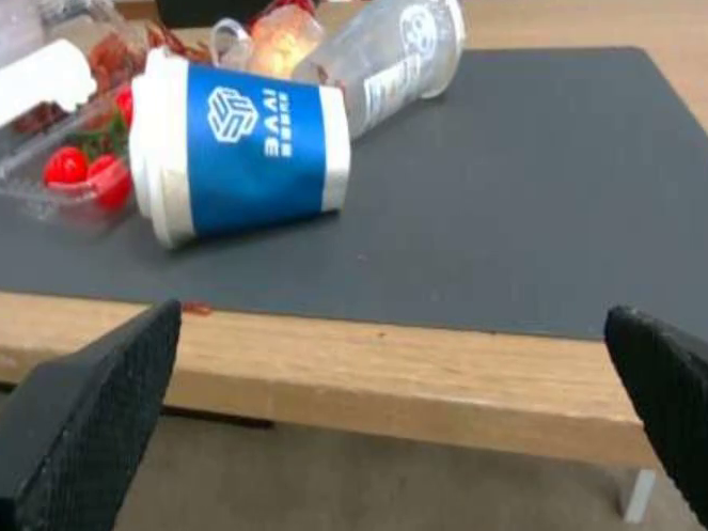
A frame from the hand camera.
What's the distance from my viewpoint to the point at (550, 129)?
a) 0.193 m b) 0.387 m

b) 0.387 m

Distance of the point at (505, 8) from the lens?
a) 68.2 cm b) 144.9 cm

a) 68.2 cm

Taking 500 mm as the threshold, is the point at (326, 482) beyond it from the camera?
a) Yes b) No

a) Yes

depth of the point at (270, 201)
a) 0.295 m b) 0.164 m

a) 0.295 m

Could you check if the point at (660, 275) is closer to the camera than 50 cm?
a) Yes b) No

a) Yes

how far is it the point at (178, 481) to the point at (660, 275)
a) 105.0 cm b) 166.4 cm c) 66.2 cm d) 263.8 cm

a) 105.0 cm

